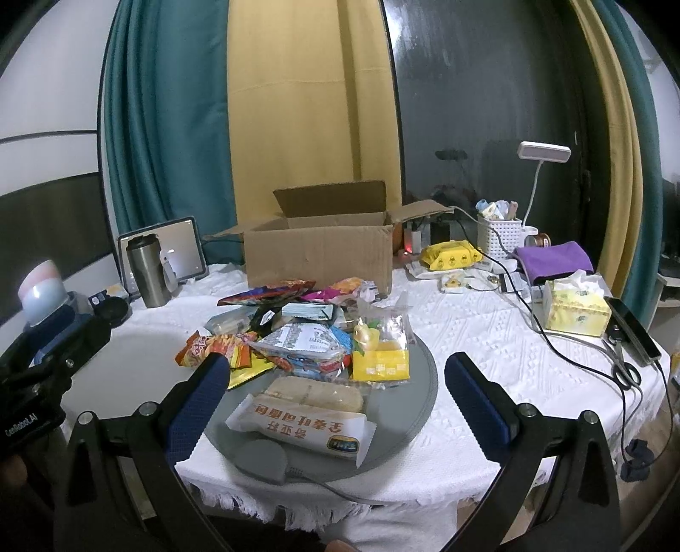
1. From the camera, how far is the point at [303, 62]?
49.6cm.
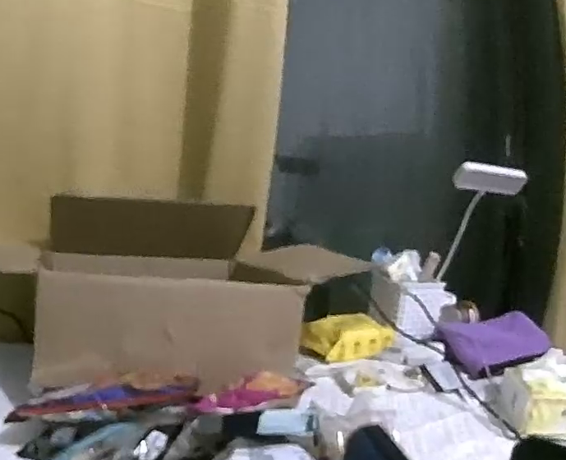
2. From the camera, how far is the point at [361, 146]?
109.3cm.
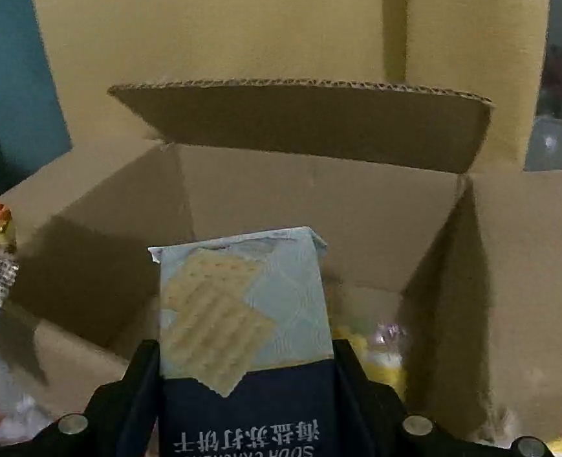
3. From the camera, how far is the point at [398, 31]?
28.8cm.
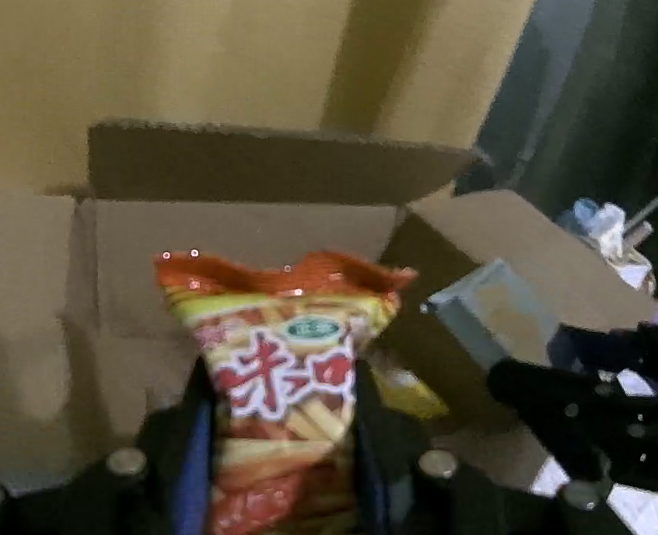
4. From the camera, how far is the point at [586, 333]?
20.6cm.
